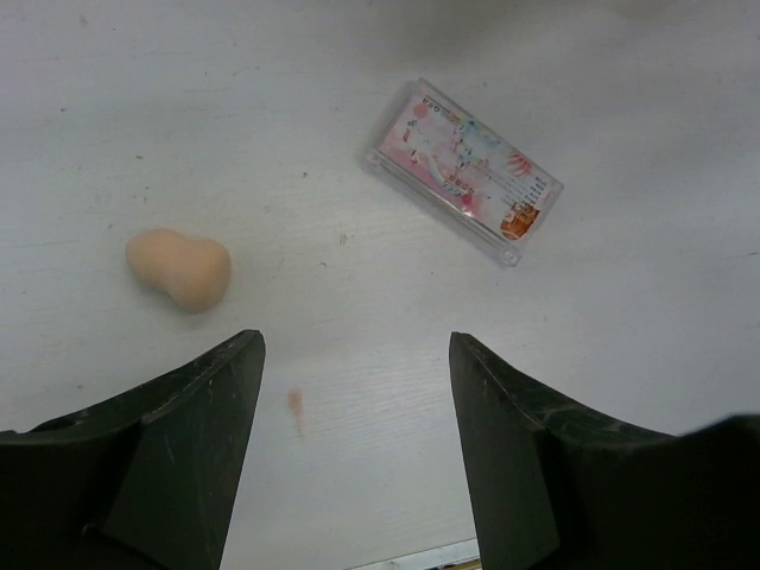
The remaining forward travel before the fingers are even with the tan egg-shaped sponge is 78mm.
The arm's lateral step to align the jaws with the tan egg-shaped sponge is 88mm left.
